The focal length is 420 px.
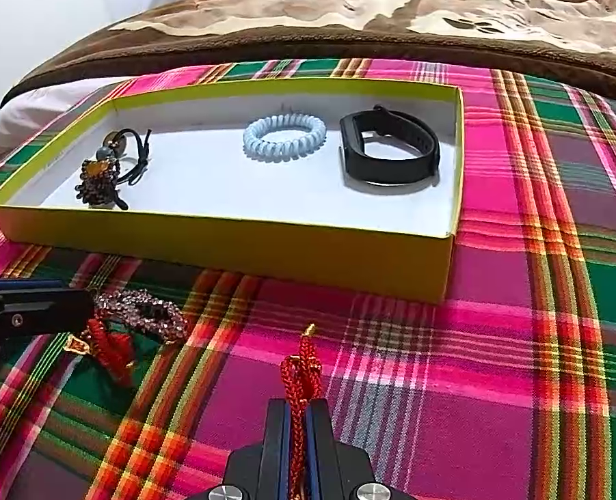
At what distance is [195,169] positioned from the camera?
0.828ft

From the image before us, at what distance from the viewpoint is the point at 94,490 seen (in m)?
0.113

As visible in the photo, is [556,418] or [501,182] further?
[501,182]

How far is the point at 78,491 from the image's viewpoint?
0.113m

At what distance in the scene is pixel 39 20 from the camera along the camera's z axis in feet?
4.235

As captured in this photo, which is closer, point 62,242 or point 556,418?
point 556,418

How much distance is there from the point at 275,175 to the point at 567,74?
400mm

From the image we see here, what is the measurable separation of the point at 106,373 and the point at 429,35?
510 mm

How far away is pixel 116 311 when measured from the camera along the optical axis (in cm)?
16.5

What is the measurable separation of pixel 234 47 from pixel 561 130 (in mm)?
452

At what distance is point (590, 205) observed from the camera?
7.39 inches

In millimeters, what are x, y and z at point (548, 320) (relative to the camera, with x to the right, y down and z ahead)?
(93, 24, 142)

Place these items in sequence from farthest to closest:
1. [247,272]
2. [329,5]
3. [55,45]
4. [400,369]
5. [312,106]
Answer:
1. [55,45]
2. [329,5]
3. [312,106]
4. [247,272]
5. [400,369]

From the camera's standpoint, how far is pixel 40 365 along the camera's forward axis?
0.513ft

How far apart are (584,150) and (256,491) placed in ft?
0.898

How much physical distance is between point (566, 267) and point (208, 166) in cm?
20.5

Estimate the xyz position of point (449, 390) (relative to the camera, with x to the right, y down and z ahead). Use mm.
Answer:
(48, 45, 129)

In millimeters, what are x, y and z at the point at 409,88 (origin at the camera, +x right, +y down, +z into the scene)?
(63, -102, 245)

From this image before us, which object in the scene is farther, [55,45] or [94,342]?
[55,45]

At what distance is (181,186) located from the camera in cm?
23.9

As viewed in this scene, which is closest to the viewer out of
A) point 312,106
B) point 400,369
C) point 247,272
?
point 400,369

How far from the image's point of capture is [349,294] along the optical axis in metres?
0.165

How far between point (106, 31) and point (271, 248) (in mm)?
961
